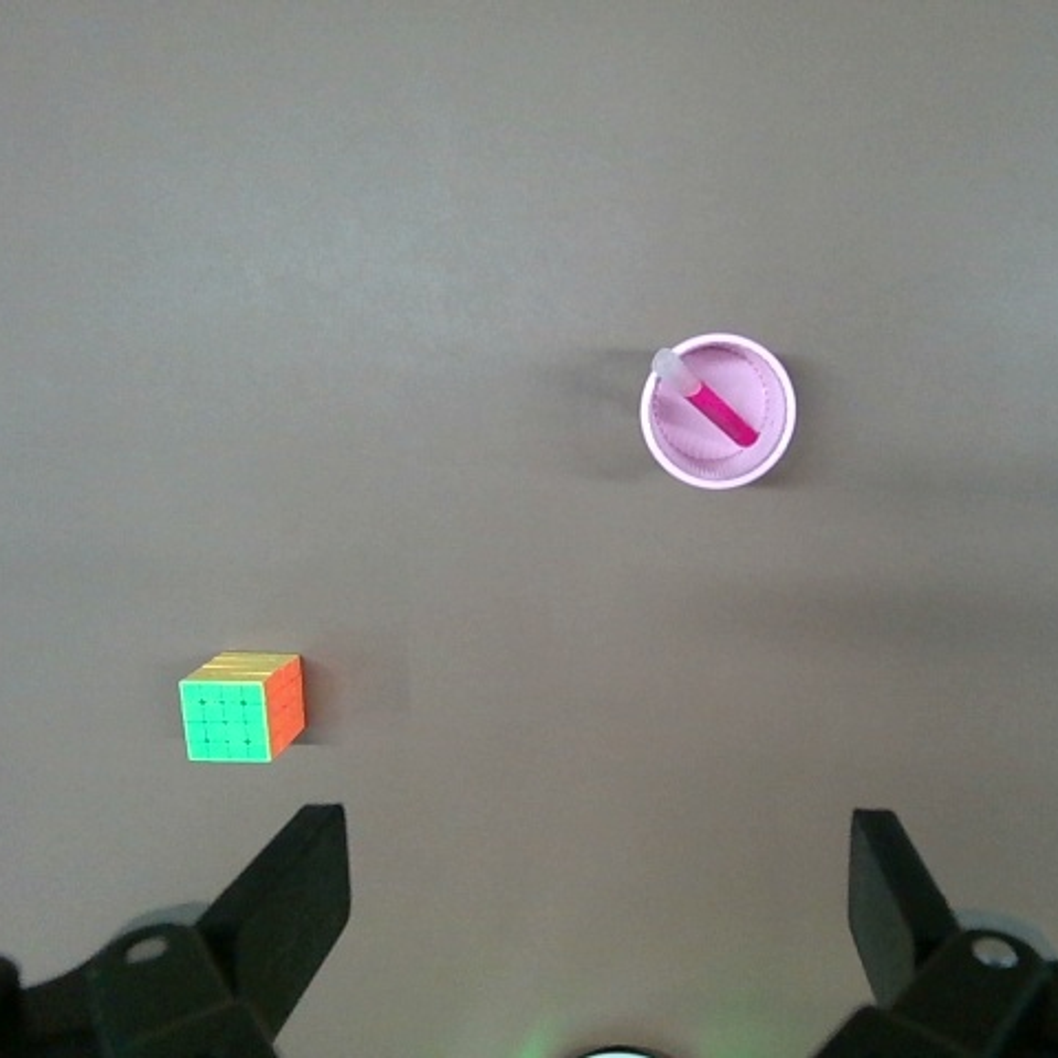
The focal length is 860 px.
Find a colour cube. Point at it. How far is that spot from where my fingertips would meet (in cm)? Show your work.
Where the fingertips would meet: at (598, 861), depth ≈ 16.4 cm
Colour cube: at (241, 704), depth ≈ 58.0 cm
Ahead = object depth − fingertip depth = 58.0 − 16.4 = 41.6 cm
Right of the fingertips ≈ -27.0 cm
Down from the fingertips ≈ 5.1 cm
Straight-line distance = √(ahead² + right² + down²) = √(41.6² + (-27.0)² + 5.1²) = 49.9 cm
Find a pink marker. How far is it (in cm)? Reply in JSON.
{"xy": [668, 364], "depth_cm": 47.7}
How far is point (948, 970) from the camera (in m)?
0.102
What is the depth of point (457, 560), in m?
0.614
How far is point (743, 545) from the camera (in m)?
0.605
